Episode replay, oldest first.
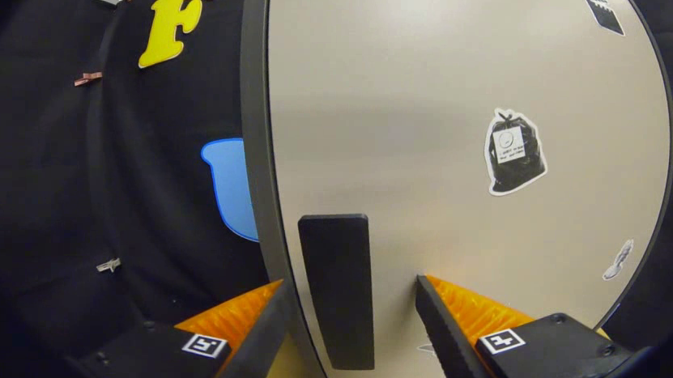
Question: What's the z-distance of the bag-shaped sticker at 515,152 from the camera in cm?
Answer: 12.3

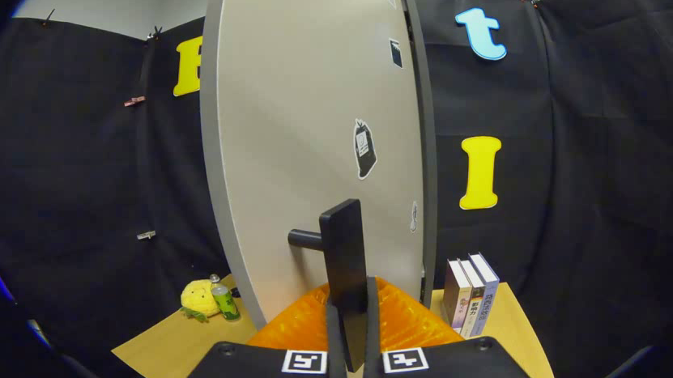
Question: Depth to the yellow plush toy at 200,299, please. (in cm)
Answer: 69.3

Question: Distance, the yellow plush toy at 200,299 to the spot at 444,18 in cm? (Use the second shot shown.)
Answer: 142.0

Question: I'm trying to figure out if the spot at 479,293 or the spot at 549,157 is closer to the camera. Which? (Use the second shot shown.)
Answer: spot at 479,293

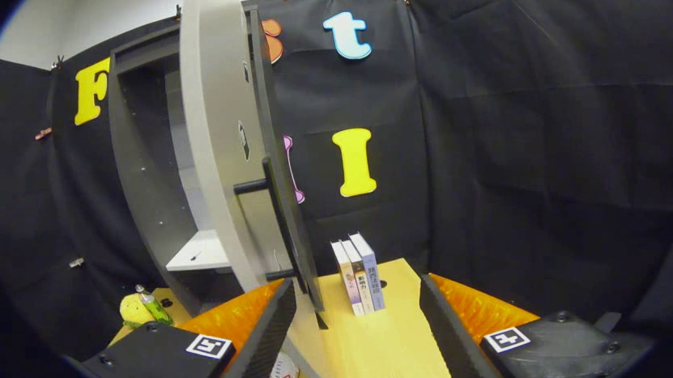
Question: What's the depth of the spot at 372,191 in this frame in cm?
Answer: 114.6

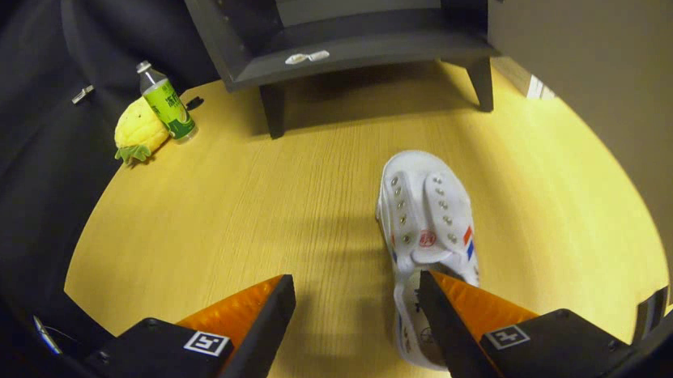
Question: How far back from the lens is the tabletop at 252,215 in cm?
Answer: 30.6

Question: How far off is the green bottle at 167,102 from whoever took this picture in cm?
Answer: 38.6

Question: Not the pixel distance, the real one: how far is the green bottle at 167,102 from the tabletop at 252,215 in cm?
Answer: 30.6

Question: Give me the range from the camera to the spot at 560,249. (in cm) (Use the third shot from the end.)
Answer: 78.9

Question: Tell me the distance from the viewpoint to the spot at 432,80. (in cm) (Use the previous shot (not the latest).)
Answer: 103.1

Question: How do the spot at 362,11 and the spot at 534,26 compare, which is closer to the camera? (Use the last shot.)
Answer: spot at 534,26

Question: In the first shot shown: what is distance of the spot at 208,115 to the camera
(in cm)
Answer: 63.1

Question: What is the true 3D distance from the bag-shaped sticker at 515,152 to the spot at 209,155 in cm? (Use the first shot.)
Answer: 67.6

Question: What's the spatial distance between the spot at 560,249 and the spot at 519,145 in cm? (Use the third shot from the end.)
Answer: 54.6

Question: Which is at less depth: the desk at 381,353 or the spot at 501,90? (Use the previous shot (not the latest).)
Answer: desk at 381,353

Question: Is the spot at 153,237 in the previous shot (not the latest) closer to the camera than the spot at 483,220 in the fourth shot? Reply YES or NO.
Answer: NO

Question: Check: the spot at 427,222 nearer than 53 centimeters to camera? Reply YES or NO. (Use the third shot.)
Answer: NO

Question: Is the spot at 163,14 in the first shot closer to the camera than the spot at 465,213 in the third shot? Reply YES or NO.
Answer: YES

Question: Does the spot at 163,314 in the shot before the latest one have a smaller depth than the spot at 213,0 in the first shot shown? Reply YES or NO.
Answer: NO

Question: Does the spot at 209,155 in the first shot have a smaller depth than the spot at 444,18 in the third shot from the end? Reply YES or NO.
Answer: YES

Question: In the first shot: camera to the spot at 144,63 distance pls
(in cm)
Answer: 59.5

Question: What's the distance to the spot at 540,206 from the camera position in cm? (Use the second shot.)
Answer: 88.1

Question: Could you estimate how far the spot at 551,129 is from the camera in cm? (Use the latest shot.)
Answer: 27.8

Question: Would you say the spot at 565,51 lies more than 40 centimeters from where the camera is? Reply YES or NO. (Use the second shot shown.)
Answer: YES

